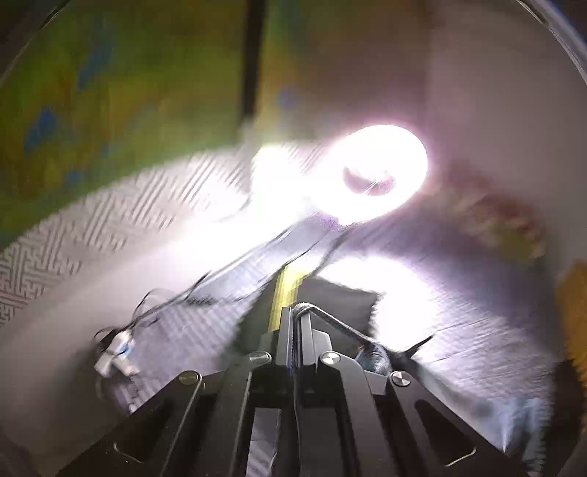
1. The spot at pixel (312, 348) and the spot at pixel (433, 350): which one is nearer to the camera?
the spot at pixel (312, 348)
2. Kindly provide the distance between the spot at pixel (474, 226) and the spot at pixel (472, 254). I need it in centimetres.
29.7 cm
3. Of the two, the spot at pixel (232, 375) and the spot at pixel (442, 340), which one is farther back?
the spot at pixel (442, 340)
